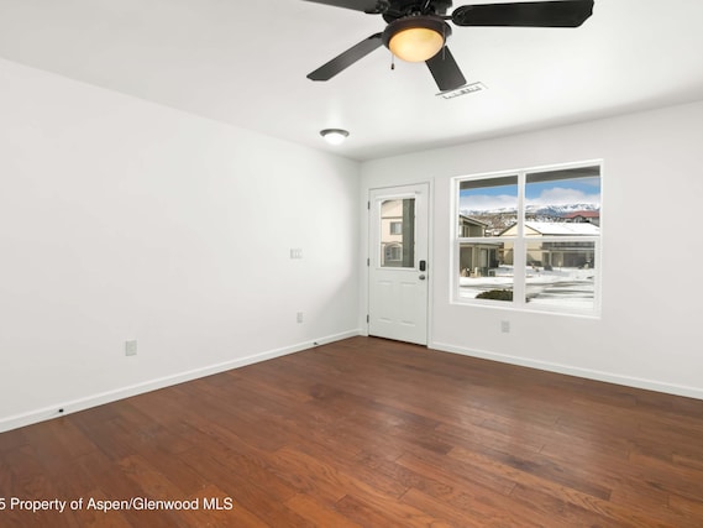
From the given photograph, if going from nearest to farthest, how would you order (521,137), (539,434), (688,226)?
(539,434) < (688,226) < (521,137)

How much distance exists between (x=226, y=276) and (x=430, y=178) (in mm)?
2733

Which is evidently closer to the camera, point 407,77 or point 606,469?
point 606,469

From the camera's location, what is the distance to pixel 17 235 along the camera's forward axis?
8.90 ft

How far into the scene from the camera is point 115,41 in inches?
94.1

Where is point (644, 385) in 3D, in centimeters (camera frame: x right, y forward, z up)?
(269, 346, -111)

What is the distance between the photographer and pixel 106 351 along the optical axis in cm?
314

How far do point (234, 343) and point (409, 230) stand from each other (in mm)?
2636

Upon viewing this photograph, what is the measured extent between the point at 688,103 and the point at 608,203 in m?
0.98

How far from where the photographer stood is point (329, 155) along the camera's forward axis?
5.10 m

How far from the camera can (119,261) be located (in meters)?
3.19

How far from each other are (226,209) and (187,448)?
2.33m

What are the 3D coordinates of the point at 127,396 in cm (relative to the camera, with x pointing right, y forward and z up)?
(-189, 324, -112)

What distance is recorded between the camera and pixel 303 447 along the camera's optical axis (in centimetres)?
245

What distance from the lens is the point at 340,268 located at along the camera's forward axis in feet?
17.5

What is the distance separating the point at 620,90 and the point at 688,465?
2667 millimetres

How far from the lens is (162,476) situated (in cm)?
214

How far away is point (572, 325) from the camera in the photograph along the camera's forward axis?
12.6 ft

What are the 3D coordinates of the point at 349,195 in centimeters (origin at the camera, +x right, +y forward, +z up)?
(-3, 543, 97)

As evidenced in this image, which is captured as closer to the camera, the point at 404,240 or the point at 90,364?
the point at 90,364

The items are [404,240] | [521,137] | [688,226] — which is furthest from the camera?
[404,240]

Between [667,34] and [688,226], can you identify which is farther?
[688,226]

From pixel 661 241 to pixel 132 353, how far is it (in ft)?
15.6
